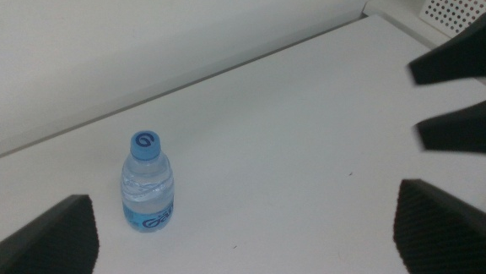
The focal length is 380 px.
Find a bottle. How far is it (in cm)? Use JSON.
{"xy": [147, 184], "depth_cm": 45.0}
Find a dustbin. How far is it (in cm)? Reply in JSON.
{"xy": [466, 0], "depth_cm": 89.2}
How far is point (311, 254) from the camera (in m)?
0.53
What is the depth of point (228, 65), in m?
0.83
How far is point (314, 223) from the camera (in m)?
0.56
